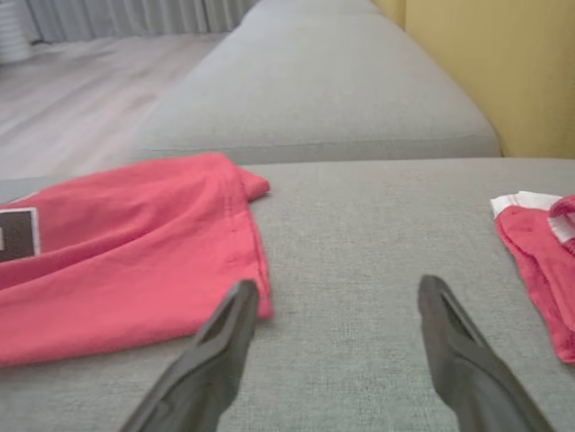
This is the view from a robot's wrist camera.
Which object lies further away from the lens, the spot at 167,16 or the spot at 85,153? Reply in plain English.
The spot at 167,16.
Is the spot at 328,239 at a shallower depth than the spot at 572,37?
Yes
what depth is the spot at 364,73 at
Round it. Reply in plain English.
70 centimetres or so.
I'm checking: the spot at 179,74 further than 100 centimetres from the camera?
Yes
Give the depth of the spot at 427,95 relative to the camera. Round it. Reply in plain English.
About 61 centimetres.
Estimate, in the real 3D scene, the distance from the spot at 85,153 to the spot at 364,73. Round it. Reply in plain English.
About 114 centimetres, straight-line.
